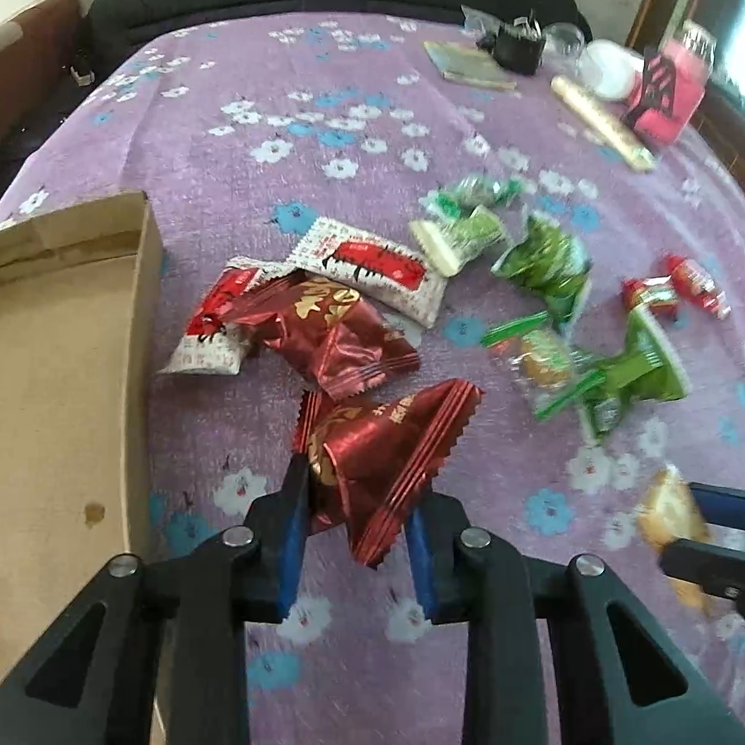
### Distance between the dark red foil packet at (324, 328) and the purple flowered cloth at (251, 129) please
19.0 centimeters

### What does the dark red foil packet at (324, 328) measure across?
3.7 centimeters

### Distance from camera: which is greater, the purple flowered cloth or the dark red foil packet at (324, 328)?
the purple flowered cloth

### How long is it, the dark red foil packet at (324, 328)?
6.2 centimeters

